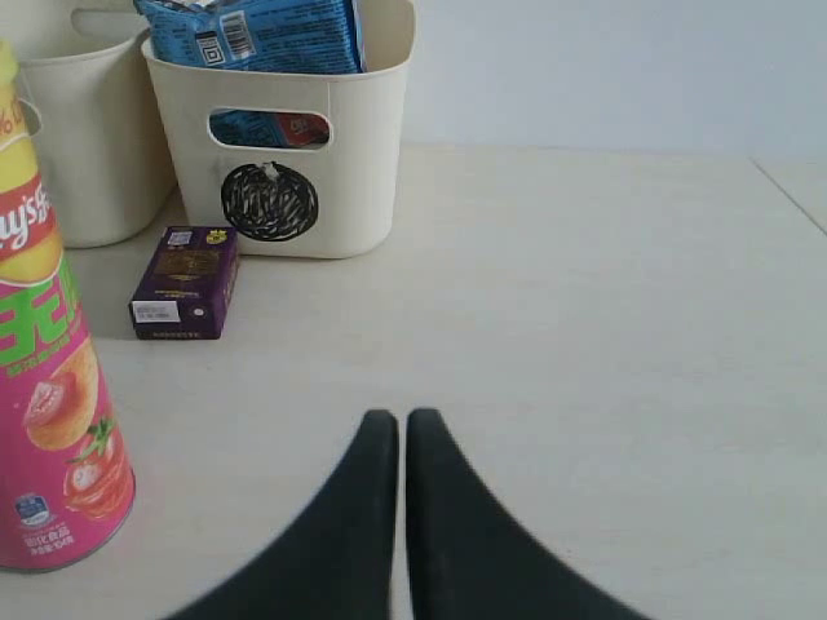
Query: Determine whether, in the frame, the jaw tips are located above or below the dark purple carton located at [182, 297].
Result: below
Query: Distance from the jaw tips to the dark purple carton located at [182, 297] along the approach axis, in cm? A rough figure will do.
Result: 26 cm
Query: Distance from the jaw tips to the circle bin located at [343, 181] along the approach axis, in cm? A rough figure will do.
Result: 33 cm
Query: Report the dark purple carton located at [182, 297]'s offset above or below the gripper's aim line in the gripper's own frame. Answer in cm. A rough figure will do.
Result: down: 7 cm
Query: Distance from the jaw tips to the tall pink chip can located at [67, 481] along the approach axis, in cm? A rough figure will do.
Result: 11 cm
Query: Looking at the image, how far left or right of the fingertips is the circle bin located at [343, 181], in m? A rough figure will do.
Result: left: 0.04 m
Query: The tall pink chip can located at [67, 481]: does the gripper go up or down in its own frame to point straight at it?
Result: down
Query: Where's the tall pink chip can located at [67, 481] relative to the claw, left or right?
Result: left
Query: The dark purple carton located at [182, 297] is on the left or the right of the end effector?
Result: left
